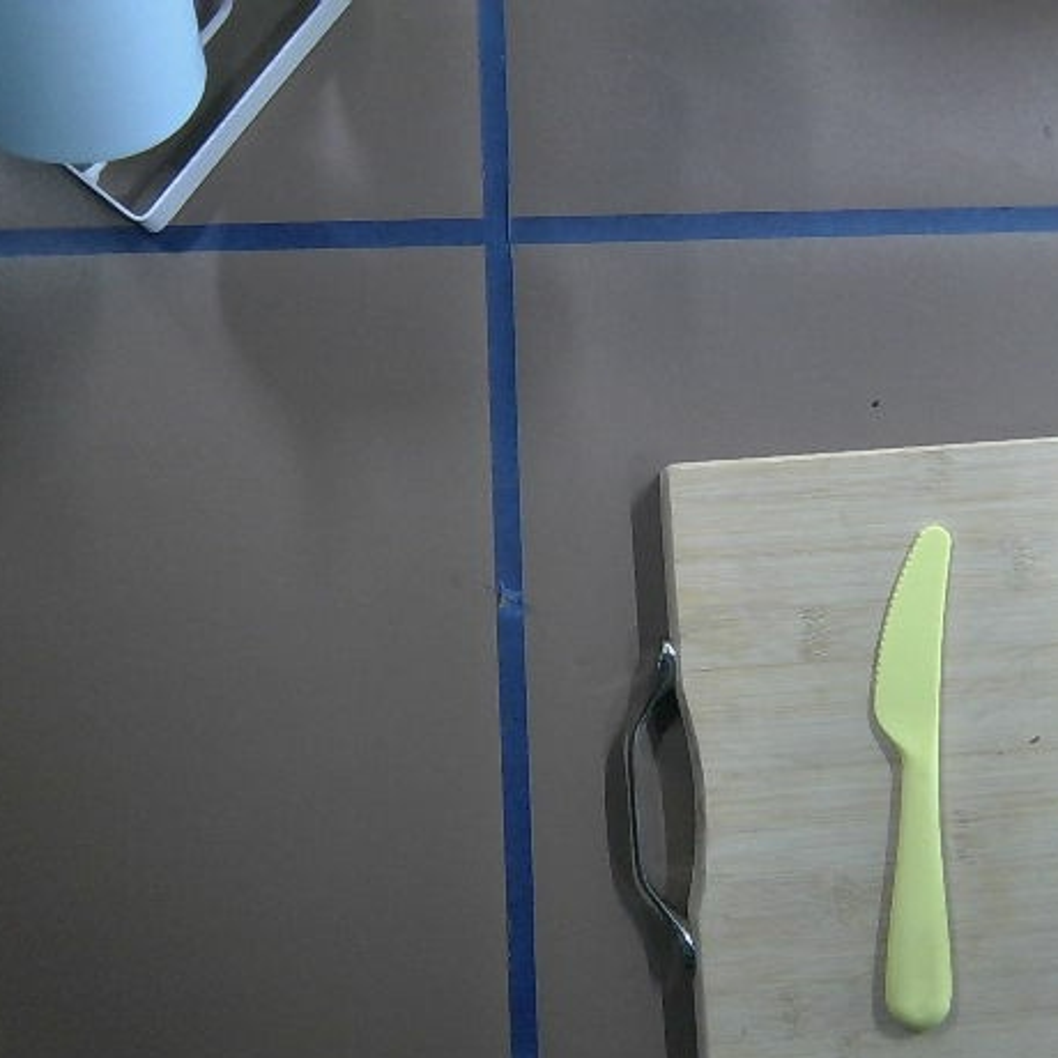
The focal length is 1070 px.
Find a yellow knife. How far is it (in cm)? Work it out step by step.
Location: (907, 665)
Edges: (913, 541), (913, 1026)
Apparent size = 1026 - 541 = 485 px
Real size ~ 16.7 cm
Depth = focal length * real size / apparent size = 1070 * 16.7 / 485 = 36.8 cm
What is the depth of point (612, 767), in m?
0.381
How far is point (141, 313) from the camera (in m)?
0.378
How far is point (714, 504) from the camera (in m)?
0.376
